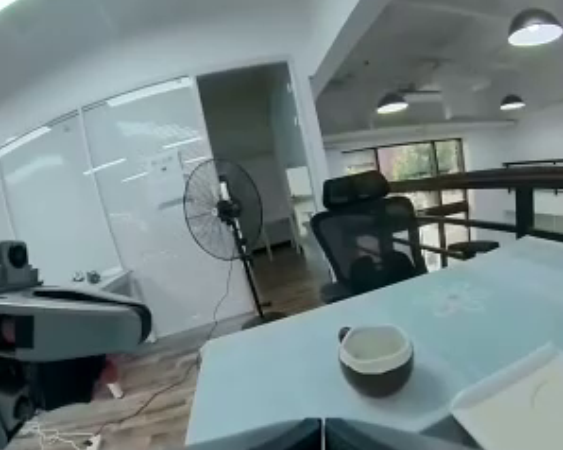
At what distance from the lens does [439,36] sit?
4042 millimetres

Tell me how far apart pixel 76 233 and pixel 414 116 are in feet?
17.998

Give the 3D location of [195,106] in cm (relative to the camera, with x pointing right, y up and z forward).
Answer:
(-80.7, 110.6, 261.6)

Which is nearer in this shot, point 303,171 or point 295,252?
point 303,171

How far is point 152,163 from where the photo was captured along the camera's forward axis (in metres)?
2.586

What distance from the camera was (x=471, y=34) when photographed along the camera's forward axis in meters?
3.855

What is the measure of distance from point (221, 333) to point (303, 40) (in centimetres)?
291.4

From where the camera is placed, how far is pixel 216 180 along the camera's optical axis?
105.61 inches

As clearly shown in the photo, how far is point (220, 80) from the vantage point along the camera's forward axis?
9.711 ft

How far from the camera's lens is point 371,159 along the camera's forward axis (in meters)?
5.777

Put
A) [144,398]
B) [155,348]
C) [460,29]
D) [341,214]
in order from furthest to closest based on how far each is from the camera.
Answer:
[460,29]
[155,348]
[144,398]
[341,214]

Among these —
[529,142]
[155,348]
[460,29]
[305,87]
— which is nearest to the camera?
[155,348]

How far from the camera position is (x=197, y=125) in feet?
8.620

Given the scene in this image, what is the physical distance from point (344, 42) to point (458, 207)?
514.2 centimetres

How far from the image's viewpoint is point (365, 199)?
1.403m

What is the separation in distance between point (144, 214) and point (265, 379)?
253.1 centimetres

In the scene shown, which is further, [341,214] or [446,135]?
[446,135]

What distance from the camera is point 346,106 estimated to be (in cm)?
495.9

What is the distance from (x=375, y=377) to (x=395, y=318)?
0.776 ft

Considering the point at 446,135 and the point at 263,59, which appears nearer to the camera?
the point at 263,59

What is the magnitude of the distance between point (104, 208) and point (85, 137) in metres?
0.703

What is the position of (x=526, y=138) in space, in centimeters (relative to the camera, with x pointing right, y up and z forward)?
(553.3, 224.9, 517.9)

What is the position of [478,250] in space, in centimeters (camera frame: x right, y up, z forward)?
(70.6, -7.2, 87.3)
